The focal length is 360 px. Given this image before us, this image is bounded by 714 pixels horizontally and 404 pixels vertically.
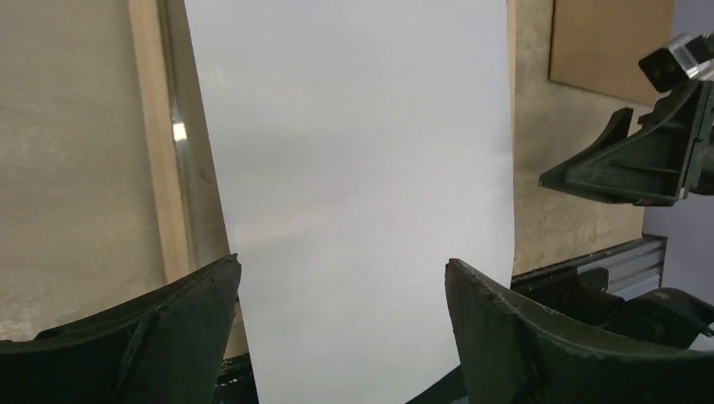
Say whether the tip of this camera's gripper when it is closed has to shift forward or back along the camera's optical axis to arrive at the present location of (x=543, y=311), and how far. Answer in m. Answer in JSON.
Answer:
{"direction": "back", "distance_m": 0.058}

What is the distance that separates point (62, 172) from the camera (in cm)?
21.1

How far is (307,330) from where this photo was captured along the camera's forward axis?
0.305 meters

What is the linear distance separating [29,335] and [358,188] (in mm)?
238

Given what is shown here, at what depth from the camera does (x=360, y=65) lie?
0.990 feet

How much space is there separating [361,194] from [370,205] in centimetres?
1.5

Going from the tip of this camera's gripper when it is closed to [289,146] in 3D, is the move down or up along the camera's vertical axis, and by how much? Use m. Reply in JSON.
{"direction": "up", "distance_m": 0.069}

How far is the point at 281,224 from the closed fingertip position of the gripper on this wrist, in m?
0.147

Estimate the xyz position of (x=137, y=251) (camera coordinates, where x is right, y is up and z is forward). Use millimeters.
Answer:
(-148, -30, 236)

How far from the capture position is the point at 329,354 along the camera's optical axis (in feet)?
1.047

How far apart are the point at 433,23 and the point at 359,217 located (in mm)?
193

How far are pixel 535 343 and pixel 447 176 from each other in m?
0.302

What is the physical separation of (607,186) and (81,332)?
1.200 feet

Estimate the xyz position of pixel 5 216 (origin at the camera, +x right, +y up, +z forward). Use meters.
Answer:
(-0.201, -0.006, 0.201)

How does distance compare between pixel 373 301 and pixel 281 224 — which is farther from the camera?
pixel 373 301

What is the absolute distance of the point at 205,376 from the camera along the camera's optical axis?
112mm

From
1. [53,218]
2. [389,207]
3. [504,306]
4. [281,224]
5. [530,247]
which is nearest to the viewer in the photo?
[504,306]

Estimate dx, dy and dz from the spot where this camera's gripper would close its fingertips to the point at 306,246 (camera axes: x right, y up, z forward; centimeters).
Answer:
(-3.8, -0.9, 14.8)

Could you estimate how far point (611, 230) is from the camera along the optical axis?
0.552 meters

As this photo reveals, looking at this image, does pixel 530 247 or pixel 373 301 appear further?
pixel 530 247

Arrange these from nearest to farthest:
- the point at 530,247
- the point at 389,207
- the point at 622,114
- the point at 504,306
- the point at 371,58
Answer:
the point at 504,306 → the point at 371,58 → the point at 389,207 → the point at 622,114 → the point at 530,247

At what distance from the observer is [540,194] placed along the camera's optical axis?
1.468 feet

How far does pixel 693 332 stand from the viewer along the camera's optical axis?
0.361 metres

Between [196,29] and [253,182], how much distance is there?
0.354 ft

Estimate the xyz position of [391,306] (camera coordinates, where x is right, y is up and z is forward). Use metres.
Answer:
(0.028, -0.098, 0.350)

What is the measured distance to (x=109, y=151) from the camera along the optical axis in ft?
0.727

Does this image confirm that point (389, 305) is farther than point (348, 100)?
Yes
